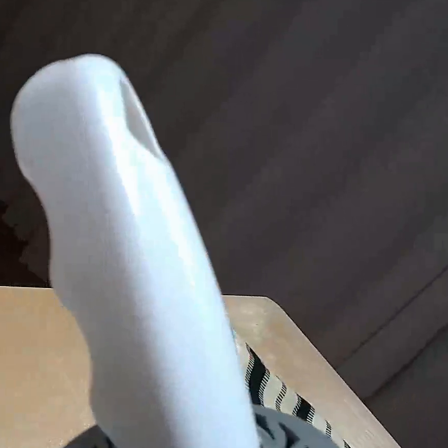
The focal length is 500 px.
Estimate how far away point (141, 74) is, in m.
1.421
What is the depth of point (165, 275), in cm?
9.0
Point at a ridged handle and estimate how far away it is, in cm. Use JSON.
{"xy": [139, 297], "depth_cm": 9.0}
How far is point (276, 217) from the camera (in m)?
1.172
